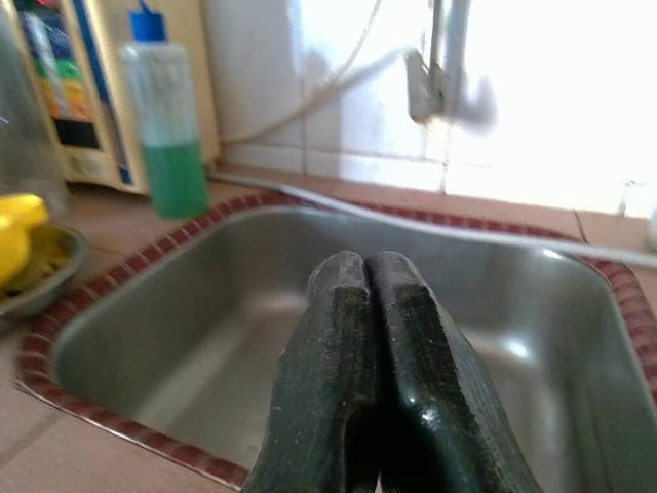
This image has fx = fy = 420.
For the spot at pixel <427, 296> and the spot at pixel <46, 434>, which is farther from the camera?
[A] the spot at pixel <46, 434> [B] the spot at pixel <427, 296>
[A] the spot at pixel <46, 434>
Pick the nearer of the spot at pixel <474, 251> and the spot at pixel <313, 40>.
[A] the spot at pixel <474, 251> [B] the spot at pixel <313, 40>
[A] the spot at pixel <474, 251>
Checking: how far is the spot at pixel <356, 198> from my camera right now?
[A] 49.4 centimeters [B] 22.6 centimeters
[A] 49.4 centimeters
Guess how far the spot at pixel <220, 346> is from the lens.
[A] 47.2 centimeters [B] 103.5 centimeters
[A] 47.2 centimeters
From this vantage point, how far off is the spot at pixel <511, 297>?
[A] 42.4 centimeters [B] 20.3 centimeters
[A] 42.4 centimeters
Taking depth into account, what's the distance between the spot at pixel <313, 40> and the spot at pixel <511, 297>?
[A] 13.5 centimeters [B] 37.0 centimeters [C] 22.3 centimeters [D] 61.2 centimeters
[B] 37.0 centimeters
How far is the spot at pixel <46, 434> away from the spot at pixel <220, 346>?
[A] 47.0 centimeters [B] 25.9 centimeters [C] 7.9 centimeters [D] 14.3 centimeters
[B] 25.9 centimeters
